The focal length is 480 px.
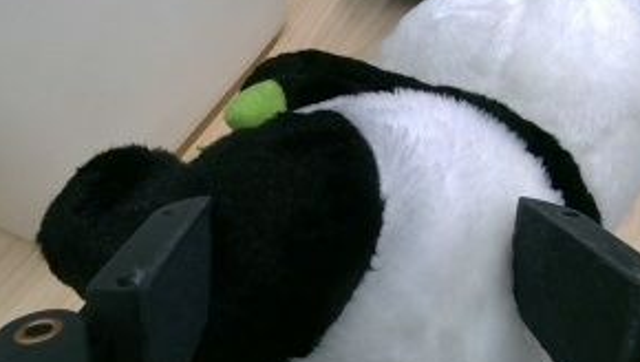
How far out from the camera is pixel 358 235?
8.8 cm

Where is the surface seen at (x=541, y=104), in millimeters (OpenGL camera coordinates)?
(63, 22, -138)

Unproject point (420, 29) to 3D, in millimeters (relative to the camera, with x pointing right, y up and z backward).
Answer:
(35, 53, -169)

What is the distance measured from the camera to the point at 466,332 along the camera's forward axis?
0.089 meters

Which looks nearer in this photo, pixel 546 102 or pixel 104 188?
pixel 104 188

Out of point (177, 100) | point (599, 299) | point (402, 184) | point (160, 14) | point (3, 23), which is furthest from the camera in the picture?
point (177, 100)

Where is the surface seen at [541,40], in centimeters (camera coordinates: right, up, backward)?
(6.8, 4.3, -14.7)

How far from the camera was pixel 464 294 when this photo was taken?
91 millimetres

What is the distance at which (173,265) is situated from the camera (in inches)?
2.91

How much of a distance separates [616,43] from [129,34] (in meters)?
0.199

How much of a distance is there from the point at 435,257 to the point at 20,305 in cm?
24.0

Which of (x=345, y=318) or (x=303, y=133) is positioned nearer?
(x=345, y=318)

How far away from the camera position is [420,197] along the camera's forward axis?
94 millimetres

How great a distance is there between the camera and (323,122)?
0.320 feet

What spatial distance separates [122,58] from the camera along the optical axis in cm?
22.9

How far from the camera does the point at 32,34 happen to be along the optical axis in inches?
7.26

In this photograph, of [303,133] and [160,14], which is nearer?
[303,133]

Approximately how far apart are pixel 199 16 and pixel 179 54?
2.5 cm

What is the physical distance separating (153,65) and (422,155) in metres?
0.193

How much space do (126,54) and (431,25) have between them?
146mm

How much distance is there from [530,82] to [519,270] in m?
0.071

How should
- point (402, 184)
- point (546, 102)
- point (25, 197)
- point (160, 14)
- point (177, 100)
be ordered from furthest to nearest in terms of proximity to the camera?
point (177, 100), point (160, 14), point (25, 197), point (546, 102), point (402, 184)

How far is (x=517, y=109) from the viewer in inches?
5.40
